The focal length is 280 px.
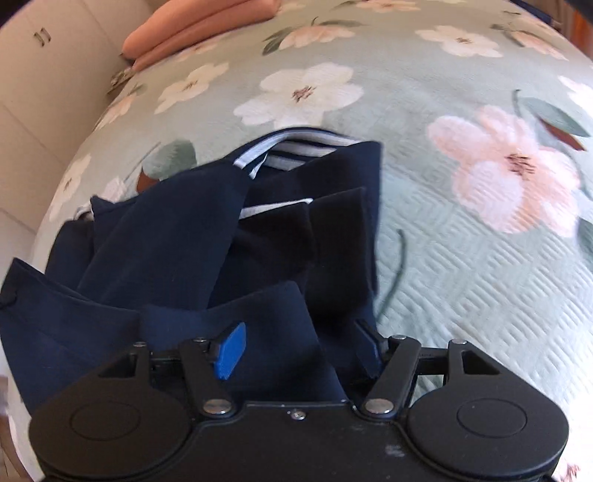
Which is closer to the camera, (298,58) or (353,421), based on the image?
(353,421)

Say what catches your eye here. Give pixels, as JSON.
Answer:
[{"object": "garment", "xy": [178, 237]}]

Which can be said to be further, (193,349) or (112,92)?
(112,92)

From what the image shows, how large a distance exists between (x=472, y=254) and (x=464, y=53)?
17.48 inches

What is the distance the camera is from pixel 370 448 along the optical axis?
45 millimetres

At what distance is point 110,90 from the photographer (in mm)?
1206

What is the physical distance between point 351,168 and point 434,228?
0.312 ft

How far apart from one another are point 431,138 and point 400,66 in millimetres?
193

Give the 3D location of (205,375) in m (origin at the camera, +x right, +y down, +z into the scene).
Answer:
(-0.027, 0.033, 0.070)

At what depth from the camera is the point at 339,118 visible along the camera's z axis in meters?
0.329

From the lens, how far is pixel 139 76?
77.9cm

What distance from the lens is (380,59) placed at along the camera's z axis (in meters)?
0.379

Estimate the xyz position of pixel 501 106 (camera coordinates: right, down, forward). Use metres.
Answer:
(0.293, -0.221, 0.275)

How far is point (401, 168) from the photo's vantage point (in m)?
0.273

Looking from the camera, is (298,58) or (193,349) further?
(298,58)

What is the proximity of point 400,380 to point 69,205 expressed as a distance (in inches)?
30.21

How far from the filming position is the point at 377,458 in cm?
4.2

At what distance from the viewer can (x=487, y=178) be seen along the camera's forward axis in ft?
0.792
